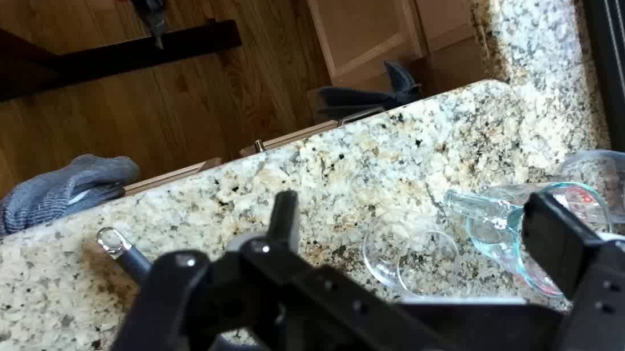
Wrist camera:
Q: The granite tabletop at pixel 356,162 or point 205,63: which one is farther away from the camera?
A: point 205,63
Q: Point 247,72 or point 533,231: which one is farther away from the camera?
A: point 247,72
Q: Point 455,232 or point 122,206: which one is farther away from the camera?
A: point 455,232
